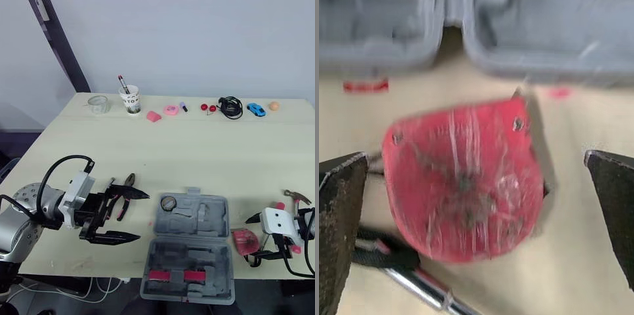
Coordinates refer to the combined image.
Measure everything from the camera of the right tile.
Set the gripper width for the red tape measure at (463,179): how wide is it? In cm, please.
5.9

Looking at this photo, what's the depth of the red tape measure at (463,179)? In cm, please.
12.5

